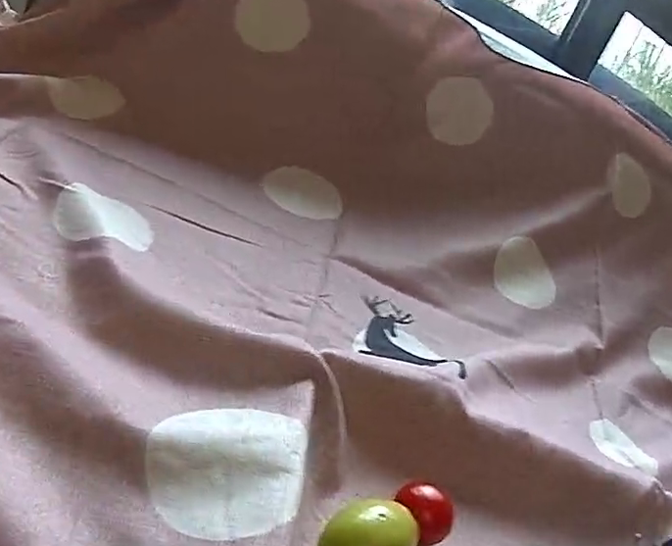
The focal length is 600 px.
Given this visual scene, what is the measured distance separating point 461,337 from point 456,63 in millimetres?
273

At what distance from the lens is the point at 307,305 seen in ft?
1.206

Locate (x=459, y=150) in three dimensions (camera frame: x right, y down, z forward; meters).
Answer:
(0.117, -0.117, 0.549)

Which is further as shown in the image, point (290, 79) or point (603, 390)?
point (290, 79)

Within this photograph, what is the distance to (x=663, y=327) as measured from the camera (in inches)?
21.76

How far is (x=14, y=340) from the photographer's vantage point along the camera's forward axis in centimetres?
23.1

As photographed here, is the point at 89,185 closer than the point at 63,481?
No

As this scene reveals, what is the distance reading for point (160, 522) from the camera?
19.5 centimetres

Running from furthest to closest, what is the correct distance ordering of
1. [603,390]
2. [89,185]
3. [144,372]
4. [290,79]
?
[290,79] → [603,390] → [89,185] → [144,372]

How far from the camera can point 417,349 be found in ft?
1.261

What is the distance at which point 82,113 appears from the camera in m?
0.446

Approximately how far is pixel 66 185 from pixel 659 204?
0.578 meters

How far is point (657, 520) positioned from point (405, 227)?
11.54 inches

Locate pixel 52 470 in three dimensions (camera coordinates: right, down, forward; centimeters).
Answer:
(-10.7, 7.2, 20.0)

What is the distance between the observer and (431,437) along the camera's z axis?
295 millimetres

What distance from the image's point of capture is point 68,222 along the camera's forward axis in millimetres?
324

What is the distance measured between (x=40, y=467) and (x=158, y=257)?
165 mm

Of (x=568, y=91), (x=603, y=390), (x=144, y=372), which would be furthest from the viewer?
(x=568, y=91)

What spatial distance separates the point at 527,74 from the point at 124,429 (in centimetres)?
51.9

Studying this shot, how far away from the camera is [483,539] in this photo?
10.95 inches

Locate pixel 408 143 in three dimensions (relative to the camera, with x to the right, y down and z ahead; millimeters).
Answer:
(67, -119, 542)

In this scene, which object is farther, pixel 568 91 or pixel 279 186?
pixel 568 91

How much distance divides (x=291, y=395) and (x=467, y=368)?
0.405 feet
